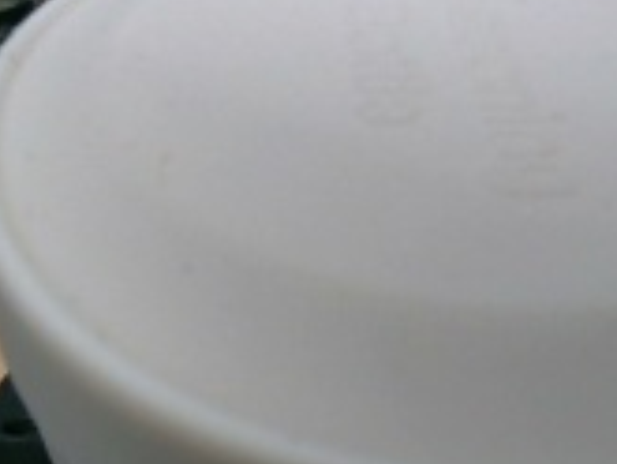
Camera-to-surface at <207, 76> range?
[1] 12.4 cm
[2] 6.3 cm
2
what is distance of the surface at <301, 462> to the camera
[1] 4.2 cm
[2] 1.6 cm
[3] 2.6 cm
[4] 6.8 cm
1
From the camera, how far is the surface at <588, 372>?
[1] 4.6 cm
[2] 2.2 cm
1
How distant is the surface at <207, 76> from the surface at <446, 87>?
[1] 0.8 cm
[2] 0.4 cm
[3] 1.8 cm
3
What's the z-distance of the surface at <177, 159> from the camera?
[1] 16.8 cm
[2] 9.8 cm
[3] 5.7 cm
3
